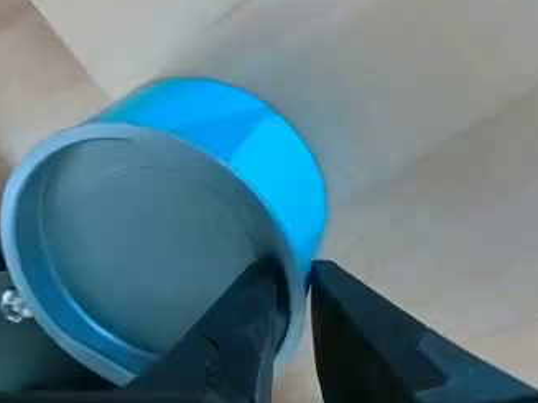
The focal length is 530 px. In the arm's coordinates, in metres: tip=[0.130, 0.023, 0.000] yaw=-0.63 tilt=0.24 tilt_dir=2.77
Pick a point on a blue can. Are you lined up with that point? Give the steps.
Blue can: pixel (185, 211)
Spot straight below the gripper: (302, 223)
Offset right in the picture ≈ -0.022 m
Offset up in the picture ≈ 0.012 m
Picture right, in the arm's axes = (cos(yaw), sin(yaw)) = (cos(-0.63), sin(-0.63)) = (0.808, -0.589)
Picture up, in the arm's axes = (-sin(yaw), cos(yaw)) = (0.589, 0.808)
Move = offset right · picture right + offset up · picture up = -0.022 · (0.808, -0.589) + 0.012 · (0.589, 0.808) = (-0.011, 0.023) m
New position = tip + move = (0.130, 0.023) + (-0.011, 0.023) = (0.119, 0.046) m
Distance to move = √((-0.011)² + 0.023²) = 0.025 m
Lined up (within 0.02 m)? 0.025 ≥ 0.02, so no
